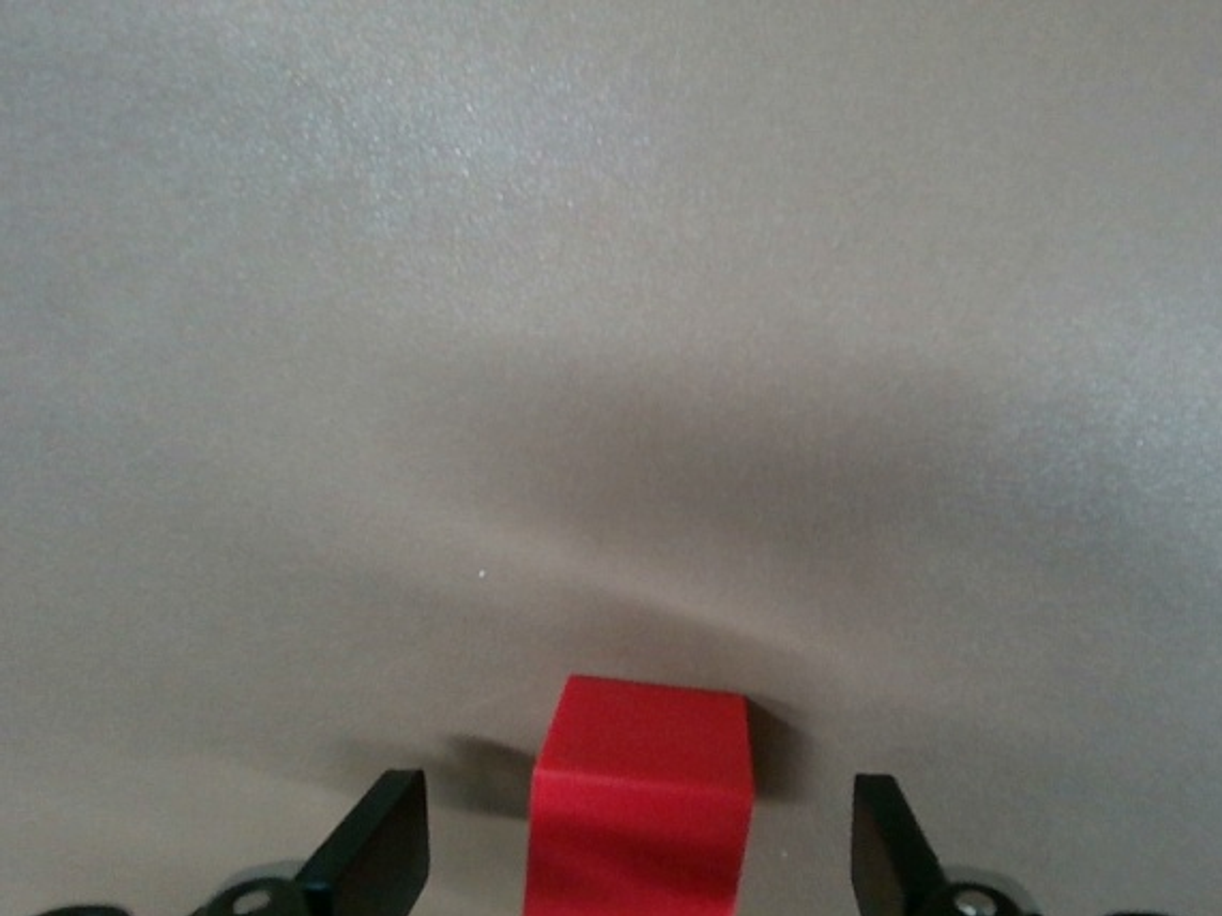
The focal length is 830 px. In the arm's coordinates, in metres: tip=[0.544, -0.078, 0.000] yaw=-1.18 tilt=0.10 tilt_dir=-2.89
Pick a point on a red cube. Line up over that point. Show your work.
Red cube: pixel (638, 848)
Going straight down, the gripper lands at: (639, 836)
Offset right in the image ≈ 0.004 m
Offset up in the image ≈ 0.020 m
Image right, in the arm's axes = (cos(yaw), sin(yaw)) = (cos(-1.18), sin(-1.18)) = (0.381, -0.925)
Image up, in the arm's axes = (-sin(yaw), cos(yaw)) = (0.925, 0.381)
Move = offset right × image right + offset up × image up = 0.004 × (0.381, -0.925) + 0.020 × (0.925, 0.381) = (0.020, 0.004) m
New position = tip + move = (0.544, -0.078) + (0.020, 0.004) = (0.564, -0.074) m
Length of the move = √(0.020² + 0.004²) = 0.02040 m
Lined up before the move (within 0.02 m)? 0.02040 ≥ 0.02, so no
